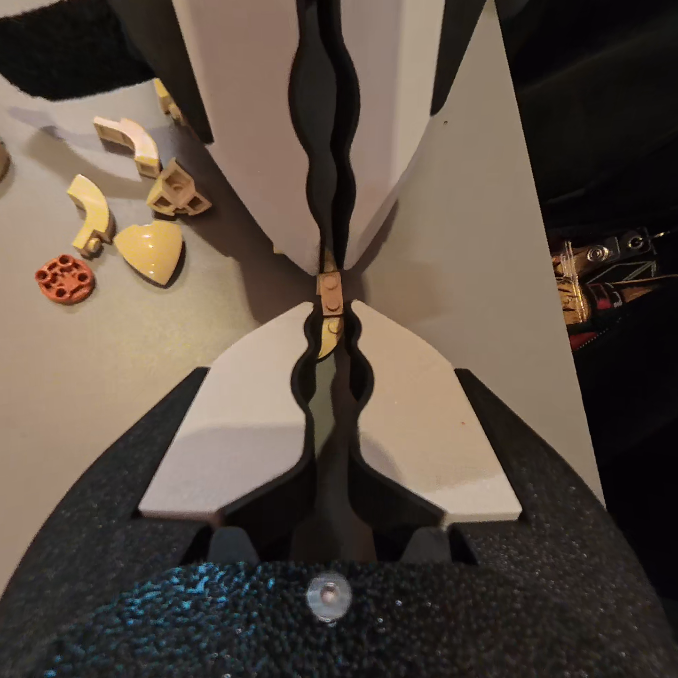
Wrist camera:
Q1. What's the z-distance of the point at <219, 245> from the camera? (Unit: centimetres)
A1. 14.4 centimetres

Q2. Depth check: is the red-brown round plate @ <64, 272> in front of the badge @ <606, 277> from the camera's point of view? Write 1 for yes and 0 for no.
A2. 1

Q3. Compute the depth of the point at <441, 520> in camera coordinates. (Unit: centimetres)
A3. 6.3 centimetres

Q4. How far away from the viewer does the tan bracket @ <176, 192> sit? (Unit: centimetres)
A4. 13.9 centimetres

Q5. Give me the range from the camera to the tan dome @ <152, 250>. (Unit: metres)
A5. 0.129 metres

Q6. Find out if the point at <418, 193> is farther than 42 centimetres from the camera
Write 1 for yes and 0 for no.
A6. 0

